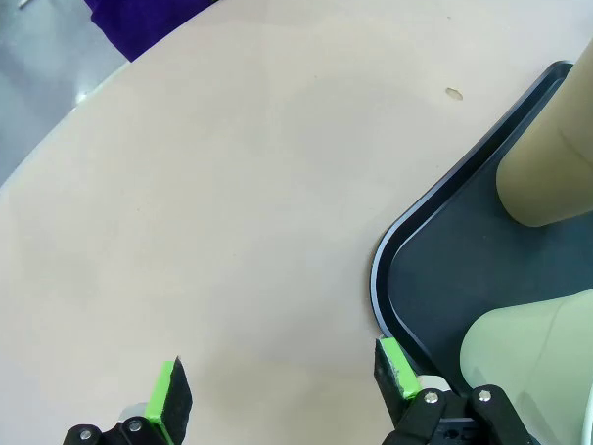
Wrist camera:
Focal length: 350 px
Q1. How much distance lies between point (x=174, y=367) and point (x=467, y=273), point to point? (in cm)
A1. About 19.5 cm.

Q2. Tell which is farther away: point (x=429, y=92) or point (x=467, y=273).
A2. Point (x=429, y=92).

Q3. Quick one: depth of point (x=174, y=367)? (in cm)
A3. About 12.1 cm.

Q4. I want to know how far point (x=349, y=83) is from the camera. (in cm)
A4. About 26.9 cm.

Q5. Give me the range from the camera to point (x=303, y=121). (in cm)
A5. About 26.3 cm.

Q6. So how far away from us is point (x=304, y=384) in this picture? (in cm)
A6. About 21.9 cm.

